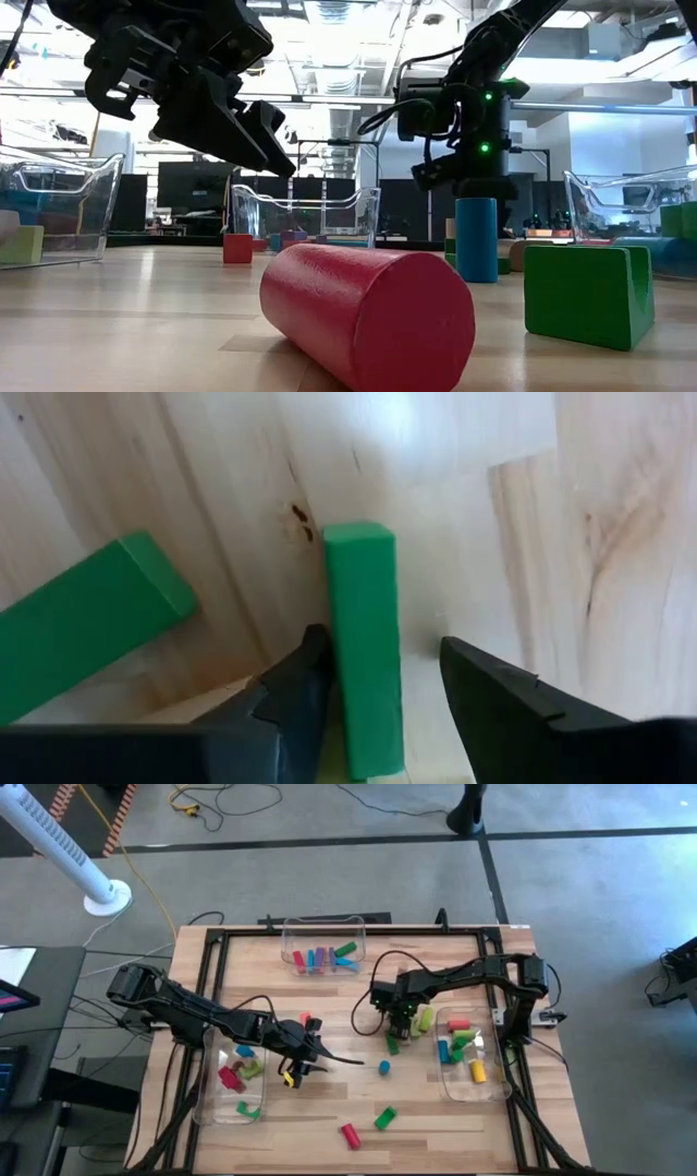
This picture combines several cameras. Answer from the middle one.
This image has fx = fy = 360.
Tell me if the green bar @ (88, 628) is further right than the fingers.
no
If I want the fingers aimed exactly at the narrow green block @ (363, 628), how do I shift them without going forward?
left: 0.4 inches and up: 0.8 inches
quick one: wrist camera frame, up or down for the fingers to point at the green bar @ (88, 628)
up
